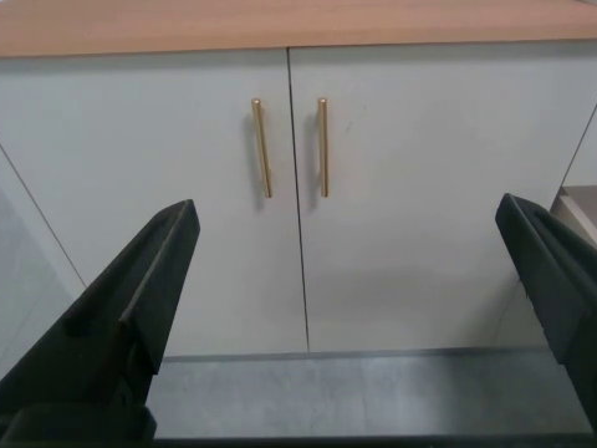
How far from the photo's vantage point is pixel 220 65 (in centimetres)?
47.8

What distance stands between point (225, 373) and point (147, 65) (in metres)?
0.726

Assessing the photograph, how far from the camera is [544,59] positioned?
0.466 metres

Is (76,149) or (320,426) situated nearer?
(76,149)

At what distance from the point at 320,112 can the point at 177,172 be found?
22.2 cm

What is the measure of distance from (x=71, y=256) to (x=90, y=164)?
204 millimetres

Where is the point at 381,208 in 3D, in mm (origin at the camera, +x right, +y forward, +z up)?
(126, 618, 24)

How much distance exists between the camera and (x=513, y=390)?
0.901 meters

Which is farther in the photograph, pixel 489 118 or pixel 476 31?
pixel 489 118

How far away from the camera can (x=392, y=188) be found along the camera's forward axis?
59.3 centimetres

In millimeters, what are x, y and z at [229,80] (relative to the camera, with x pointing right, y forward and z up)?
(-82, 489, 171)

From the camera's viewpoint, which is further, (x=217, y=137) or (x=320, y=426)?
(x=320, y=426)

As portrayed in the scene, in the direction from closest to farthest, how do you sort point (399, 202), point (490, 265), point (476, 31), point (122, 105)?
point (476, 31) → point (122, 105) → point (399, 202) → point (490, 265)

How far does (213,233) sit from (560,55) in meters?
0.529

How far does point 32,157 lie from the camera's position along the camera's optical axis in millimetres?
567

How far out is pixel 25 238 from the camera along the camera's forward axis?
650 mm

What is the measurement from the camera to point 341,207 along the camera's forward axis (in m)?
0.617

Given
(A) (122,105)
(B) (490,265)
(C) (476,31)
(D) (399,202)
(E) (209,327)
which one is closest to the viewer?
(C) (476,31)

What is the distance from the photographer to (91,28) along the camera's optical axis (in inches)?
18.60

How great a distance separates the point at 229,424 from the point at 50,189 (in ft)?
1.964

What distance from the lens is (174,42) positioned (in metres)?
0.457

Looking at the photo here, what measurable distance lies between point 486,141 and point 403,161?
0.115 m

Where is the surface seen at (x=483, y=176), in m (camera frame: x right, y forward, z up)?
(0.268, 0.577, 0.070)
